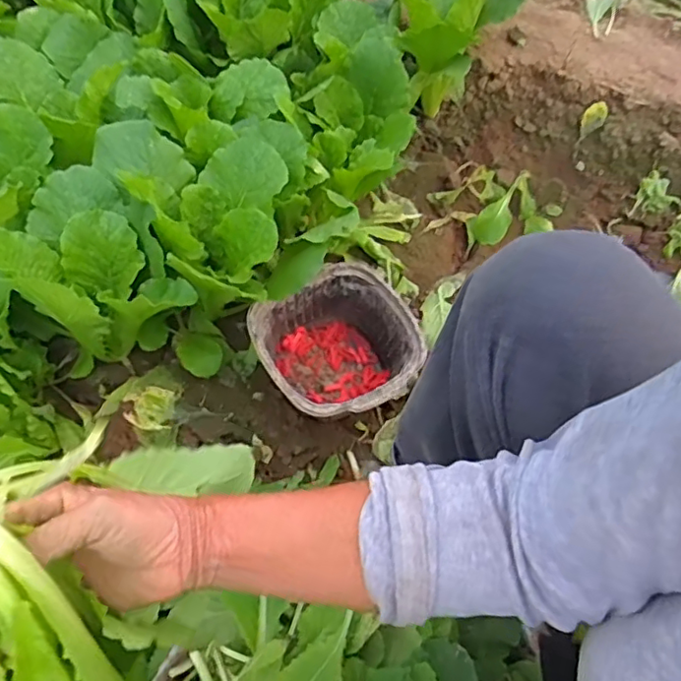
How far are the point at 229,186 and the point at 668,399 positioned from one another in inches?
21.93

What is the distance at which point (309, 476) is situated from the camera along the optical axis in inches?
29.58

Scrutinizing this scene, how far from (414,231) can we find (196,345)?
0.384 m

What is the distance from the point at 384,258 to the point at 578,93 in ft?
1.409

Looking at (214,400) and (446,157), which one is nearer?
(214,400)

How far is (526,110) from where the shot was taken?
0.993 meters

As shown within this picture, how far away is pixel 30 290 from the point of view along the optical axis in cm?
60.7

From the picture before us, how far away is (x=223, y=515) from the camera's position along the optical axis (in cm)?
37.4

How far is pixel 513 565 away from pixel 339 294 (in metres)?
0.516

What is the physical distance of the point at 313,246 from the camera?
68.0 cm

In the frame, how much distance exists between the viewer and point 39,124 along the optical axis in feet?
2.250

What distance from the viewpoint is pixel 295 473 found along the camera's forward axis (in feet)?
2.466

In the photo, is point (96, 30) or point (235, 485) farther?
point (96, 30)

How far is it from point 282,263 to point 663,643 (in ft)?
1.719

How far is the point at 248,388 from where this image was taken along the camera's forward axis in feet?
2.639

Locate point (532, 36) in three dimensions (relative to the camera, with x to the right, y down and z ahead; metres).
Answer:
(0.319, -0.503, 1.006)

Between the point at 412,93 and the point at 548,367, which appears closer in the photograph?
the point at 548,367

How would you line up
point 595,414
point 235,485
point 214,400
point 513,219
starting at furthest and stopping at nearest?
1. point 513,219
2. point 214,400
3. point 235,485
4. point 595,414

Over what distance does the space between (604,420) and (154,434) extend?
58.9 centimetres

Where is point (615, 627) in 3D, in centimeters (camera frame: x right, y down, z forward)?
(14.7, 15.3, 32.3)

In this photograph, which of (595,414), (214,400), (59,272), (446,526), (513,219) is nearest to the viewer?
(595,414)

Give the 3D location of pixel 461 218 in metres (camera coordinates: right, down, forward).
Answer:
(0.191, -0.192, 0.959)

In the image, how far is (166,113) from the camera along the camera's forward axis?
0.722 m
